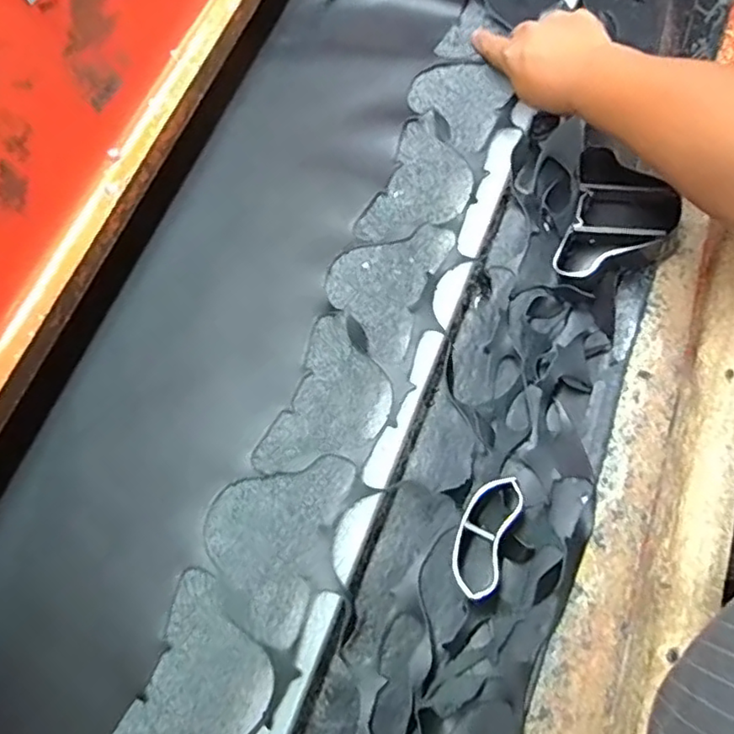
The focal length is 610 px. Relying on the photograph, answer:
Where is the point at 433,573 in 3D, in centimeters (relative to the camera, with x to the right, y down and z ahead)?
(5.0, 15.3, 45.8)

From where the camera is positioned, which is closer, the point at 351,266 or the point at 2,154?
the point at 2,154

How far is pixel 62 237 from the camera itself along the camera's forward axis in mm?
462

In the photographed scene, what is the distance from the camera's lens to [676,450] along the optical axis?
0.46 m

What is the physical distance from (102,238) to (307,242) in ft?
0.53

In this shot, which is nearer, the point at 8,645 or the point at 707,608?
the point at 707,608

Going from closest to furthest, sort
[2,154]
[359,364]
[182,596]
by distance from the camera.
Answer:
1. [2,154]
2. [182,596]
3. [359,364]

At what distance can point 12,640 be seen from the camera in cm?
44.6

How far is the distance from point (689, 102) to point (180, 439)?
1.380 feet

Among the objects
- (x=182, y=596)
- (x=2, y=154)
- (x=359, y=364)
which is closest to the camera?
(x=2, y=154)

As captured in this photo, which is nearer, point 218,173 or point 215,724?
point 215,724

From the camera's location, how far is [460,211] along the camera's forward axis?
52.6 centimetres

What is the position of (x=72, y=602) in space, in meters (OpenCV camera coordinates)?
(-0.214, 0.171, 0.455)

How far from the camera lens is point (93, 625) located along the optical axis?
1.490 ft

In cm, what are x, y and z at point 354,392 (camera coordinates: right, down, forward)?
(-0.9, 2.0, 47.7)

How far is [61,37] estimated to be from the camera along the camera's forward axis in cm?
39.3

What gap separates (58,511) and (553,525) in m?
0.36

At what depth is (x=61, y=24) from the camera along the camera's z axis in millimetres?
389

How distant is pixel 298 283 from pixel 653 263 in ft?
0.99

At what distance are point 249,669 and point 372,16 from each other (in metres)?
0.59

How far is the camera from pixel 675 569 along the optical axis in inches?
15.84

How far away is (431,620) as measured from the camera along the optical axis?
443mm

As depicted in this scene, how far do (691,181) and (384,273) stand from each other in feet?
0.77
